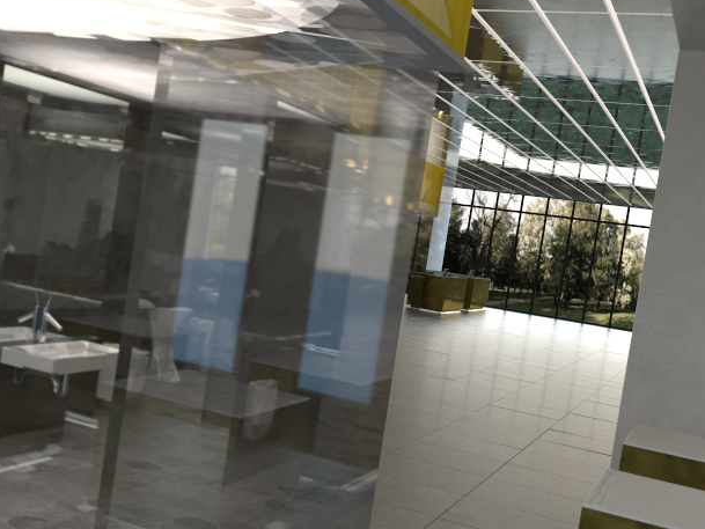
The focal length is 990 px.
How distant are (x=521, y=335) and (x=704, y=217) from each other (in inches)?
980

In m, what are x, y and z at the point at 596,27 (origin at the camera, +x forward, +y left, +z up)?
(14.20, -3.19, 3.19)

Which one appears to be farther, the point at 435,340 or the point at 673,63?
the point at 435,340

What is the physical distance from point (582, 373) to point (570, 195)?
73.5 feet

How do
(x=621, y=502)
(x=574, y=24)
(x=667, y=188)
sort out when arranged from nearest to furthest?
(x=621, y=502) → (x=667, y=188) → (x=574, y=24)

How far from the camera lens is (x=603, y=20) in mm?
13769

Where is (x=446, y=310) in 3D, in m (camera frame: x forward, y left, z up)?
(43.73, -3.80, -1.96)

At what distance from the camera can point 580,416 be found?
63.1ft

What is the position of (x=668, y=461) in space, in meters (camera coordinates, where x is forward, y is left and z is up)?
(9.59, -2.73, -1.75)

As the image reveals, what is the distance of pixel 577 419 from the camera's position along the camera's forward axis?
1873 cm

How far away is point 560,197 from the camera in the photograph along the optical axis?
167ft

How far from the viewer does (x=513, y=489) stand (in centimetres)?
1221

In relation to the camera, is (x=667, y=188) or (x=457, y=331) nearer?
(x=667, y=188)

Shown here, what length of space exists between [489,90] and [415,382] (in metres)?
5.99

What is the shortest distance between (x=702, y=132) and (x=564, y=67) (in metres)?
5.17

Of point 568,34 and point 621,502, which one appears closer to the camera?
point 621,502

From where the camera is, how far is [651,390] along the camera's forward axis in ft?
41.4

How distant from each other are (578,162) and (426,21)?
27.7 meters

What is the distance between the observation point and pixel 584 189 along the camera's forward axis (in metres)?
43.7

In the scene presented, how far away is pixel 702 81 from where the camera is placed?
12.5 meters

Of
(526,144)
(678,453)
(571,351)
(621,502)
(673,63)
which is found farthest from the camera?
(571,351)

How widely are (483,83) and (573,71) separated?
8.47ft

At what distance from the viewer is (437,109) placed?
24.3m
